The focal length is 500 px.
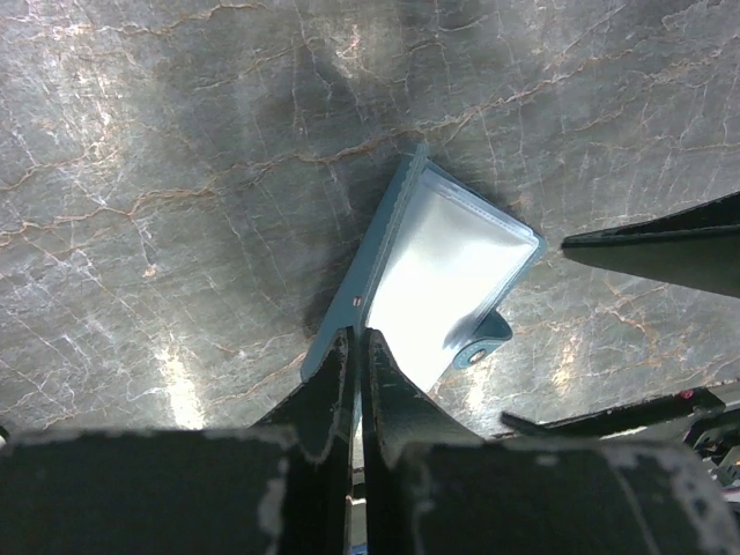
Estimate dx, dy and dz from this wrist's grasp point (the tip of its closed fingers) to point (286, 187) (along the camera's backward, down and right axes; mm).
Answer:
(-41, -53, -29)

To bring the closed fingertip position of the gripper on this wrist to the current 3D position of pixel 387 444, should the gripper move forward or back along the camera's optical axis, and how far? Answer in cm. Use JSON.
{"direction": "back", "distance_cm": 8.0}

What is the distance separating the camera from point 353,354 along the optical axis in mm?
122

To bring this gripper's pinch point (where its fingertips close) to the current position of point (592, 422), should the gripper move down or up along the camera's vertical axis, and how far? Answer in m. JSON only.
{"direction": "down", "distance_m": 0.086}

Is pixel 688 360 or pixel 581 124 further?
pixel 688 360

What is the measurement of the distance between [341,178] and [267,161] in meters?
0.029

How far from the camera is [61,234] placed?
17.6 centimetres

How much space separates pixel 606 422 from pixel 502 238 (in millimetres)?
224

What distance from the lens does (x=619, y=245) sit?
17.7cm

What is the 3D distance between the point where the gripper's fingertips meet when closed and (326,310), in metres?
0.082

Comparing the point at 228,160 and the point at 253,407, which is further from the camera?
the point at 253,407

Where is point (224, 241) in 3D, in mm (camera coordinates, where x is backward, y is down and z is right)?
(-195, -14, -57)

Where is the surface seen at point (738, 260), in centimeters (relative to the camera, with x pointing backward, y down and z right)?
(-15.5, -0.5, 11.4)

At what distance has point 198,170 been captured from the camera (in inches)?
6.96

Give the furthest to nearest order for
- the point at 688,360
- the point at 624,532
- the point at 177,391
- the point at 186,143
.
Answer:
the point at 688,360
the point at 177,391
the point at 186,143
the point at 624,532

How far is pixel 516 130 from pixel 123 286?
169 millimetres

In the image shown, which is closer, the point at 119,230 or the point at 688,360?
the point at 119,230

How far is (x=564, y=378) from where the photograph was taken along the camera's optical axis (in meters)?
0.316

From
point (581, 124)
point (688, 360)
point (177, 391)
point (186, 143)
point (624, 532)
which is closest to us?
point (624, 532)

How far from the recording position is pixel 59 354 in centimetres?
20.3

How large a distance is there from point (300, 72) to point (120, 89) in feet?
0.186

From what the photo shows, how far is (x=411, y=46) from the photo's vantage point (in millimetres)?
174

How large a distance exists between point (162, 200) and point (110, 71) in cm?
4.5

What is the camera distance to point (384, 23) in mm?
167

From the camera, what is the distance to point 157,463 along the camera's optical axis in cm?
3.2

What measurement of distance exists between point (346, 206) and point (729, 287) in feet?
0.466

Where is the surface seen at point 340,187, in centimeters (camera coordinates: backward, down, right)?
(-19.7, -3.5, -1.2)
